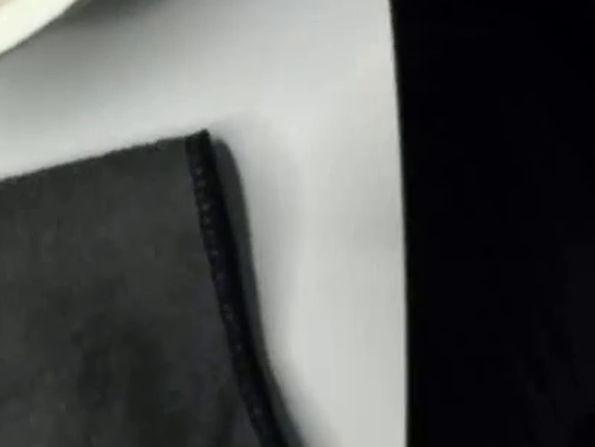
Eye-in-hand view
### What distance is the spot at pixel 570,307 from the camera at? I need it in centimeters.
100.8 centimeters, roughly.

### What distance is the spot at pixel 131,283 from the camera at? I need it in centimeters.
25.8 centimeters, roughly.

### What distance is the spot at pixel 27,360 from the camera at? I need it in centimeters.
25.9 centimeters, roughly.

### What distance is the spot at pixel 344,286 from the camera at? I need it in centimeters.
26.5 centimeters, roughly.

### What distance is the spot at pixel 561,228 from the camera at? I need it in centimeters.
101.0 centimeters, roughly.

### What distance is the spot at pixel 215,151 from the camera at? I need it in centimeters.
26.4 centimeters, roughly.

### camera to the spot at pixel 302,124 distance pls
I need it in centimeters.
Somewhere near 26.5 centimeters.

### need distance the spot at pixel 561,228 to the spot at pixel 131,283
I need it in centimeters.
Looks like 79.4 centimeters.

